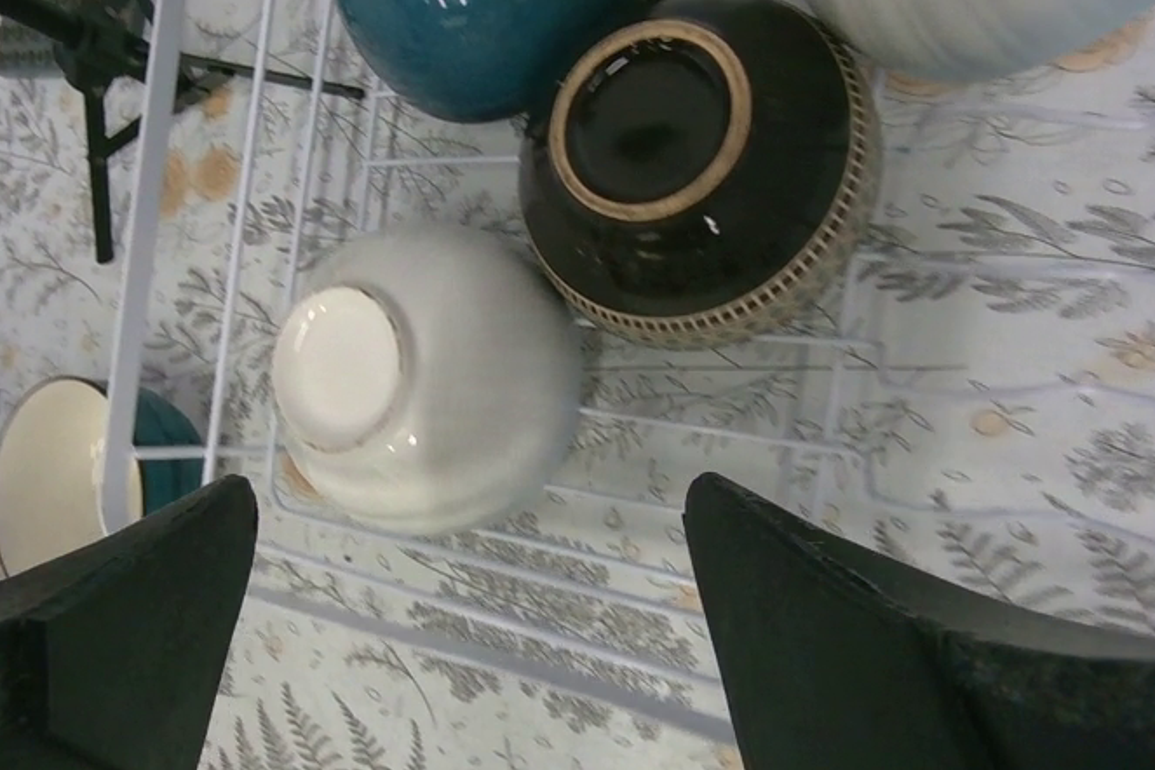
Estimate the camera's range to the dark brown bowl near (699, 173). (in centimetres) 19.1 centimetres
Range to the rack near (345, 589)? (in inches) 13.6 inches
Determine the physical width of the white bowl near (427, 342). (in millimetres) 101 millimetres
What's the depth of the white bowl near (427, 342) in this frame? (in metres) 0.230 metres
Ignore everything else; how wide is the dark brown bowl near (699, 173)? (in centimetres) 9.6 centimetres
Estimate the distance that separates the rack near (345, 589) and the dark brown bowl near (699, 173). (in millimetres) 240 millimetres
